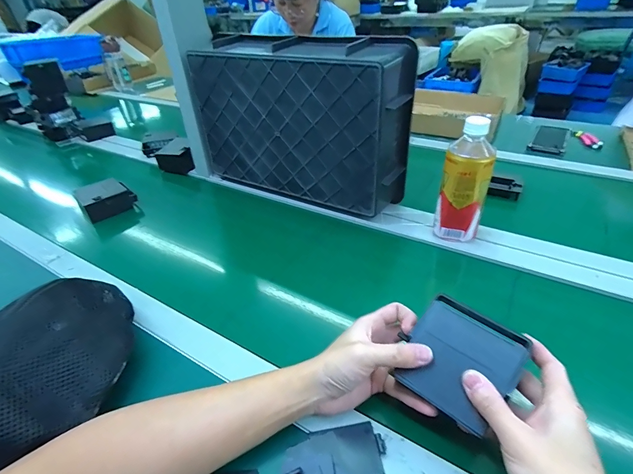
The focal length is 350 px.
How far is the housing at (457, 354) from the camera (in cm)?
31.7
